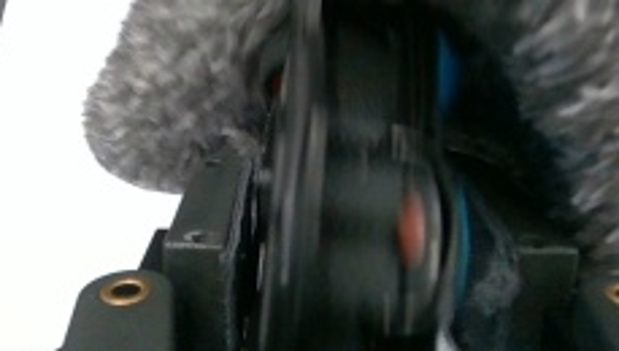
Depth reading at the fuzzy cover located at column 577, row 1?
around 83 mm
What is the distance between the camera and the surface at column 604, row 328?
around 64 mm
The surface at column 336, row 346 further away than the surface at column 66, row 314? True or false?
false
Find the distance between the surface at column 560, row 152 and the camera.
around 89 mm
